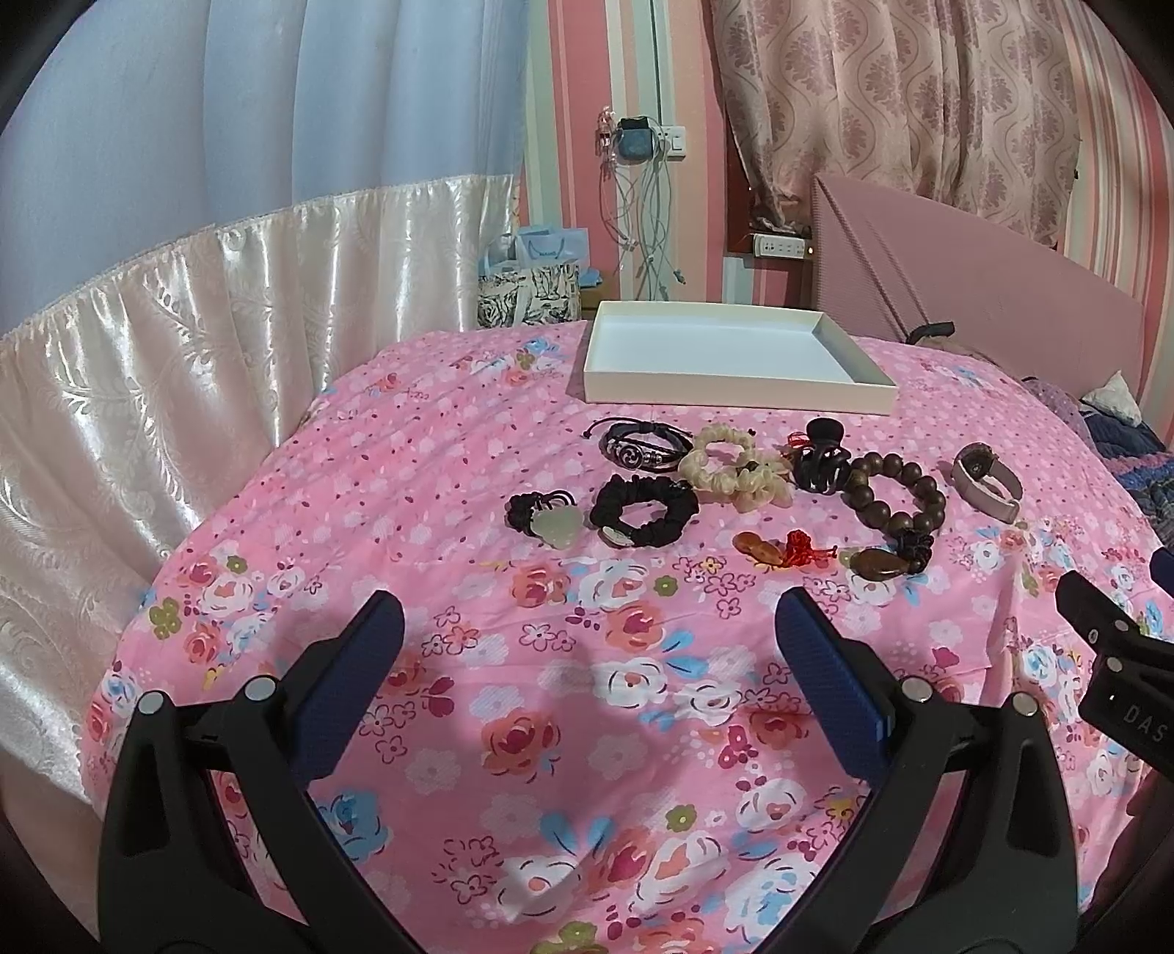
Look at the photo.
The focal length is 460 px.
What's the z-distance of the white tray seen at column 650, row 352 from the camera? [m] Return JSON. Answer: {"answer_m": 0.528}
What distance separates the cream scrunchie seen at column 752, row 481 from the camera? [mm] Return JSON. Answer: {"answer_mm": 291}
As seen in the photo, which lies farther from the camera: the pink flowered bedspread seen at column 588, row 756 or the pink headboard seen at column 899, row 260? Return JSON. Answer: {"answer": "pink headboard"}
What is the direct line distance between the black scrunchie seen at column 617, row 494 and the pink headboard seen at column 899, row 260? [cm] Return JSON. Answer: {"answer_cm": 118.8}
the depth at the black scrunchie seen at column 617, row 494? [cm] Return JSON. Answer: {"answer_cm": 30.9}
